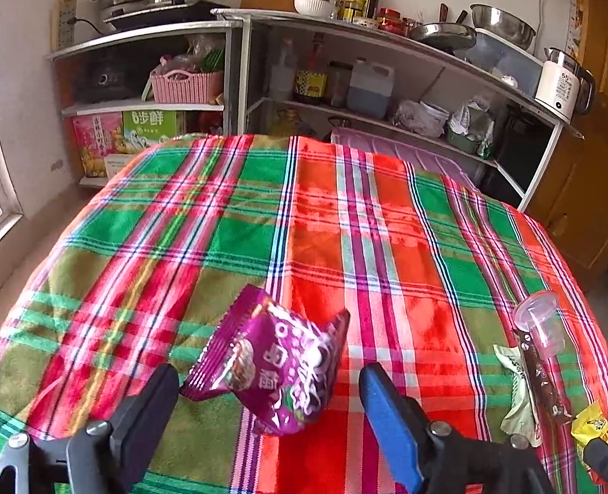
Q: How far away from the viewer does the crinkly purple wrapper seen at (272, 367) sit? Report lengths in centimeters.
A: 10.5cm.
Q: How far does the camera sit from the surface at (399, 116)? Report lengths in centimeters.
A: 102.0cm.
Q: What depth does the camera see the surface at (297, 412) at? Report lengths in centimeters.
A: 9.6cm.
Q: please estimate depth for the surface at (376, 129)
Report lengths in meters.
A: 1.086m.
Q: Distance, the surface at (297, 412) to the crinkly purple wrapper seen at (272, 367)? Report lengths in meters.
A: 0.020m.
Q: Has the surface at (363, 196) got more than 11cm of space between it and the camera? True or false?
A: True.
